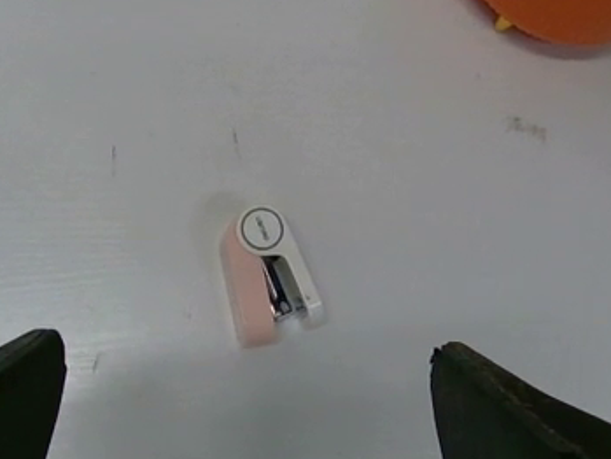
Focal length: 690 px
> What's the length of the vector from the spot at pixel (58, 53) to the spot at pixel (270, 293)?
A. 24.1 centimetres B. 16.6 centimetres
B.
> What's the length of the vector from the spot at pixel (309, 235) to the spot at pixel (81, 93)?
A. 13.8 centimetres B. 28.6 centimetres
A.
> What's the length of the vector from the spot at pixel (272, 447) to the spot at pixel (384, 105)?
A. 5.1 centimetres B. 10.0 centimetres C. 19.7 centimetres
C.
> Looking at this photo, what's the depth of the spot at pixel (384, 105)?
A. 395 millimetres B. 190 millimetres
A.
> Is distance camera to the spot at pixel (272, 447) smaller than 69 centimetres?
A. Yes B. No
A.
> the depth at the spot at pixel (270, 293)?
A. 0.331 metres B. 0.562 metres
A.
